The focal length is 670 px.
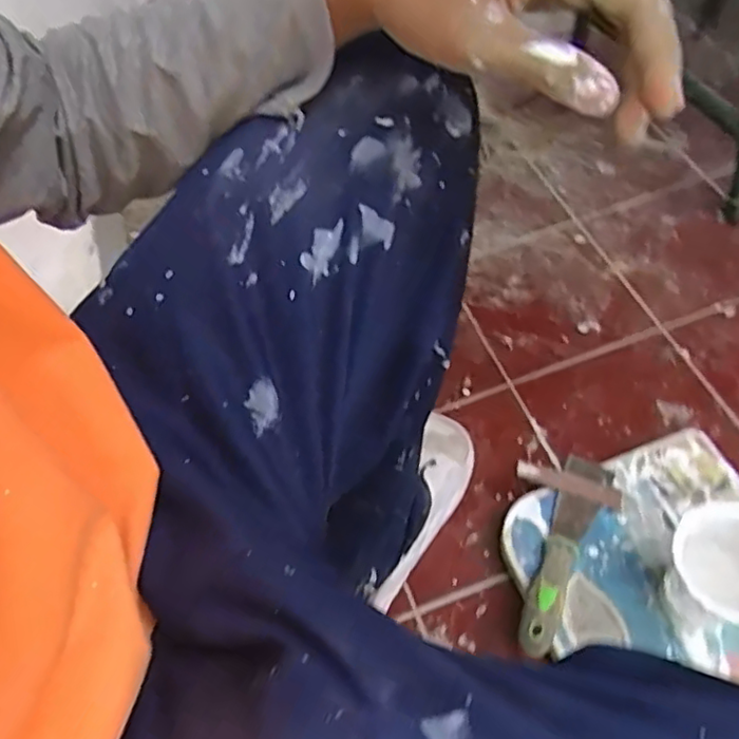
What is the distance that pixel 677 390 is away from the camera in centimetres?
77.3

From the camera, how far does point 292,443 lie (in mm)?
339

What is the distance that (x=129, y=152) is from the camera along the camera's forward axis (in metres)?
0.369

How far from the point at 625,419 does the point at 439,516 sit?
0.249 m

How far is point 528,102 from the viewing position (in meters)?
1.069

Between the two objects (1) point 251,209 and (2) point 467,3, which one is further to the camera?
(1) point 251,209

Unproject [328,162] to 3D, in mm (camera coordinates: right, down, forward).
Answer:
(-21, -109, 352)

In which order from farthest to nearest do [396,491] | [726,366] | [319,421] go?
1. [726,366]
2. [396,491]
3. [319,421]

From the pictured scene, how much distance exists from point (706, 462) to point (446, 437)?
259 millimetres

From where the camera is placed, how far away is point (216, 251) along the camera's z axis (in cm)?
35.2

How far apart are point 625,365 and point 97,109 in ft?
2.121

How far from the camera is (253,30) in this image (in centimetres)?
32.2

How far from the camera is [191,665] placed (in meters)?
0.284

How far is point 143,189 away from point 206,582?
24.8 centimetres

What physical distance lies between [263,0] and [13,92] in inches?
5.07

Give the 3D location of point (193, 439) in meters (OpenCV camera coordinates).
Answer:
(-0.087, 0.035, 0.332)

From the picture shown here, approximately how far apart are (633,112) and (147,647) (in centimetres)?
31.0

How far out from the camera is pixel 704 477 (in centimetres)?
65.7

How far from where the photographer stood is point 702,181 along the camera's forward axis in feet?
3.194

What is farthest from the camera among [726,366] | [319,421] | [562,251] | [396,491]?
[562,251]

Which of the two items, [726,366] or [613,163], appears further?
[613,163]

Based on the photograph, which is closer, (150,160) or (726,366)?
(150,160)

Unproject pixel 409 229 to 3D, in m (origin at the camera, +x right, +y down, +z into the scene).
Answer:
(0.022, -0.077, 0.369)
